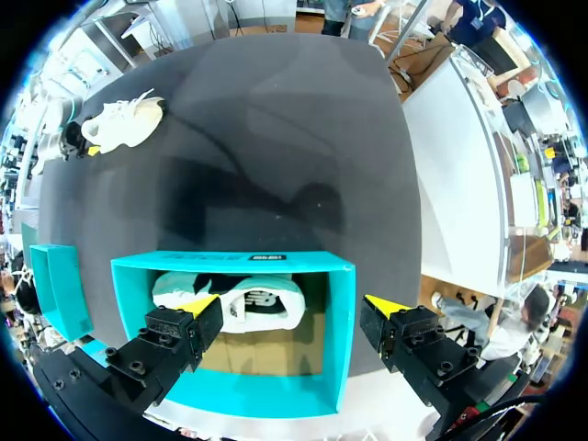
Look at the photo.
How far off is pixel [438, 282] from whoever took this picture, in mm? 1225 mm
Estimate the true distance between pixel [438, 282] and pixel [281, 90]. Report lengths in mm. 1695 mm
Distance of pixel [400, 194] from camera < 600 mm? Yep
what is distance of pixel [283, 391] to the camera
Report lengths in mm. 293 mm
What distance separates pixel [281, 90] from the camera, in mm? 370 mm
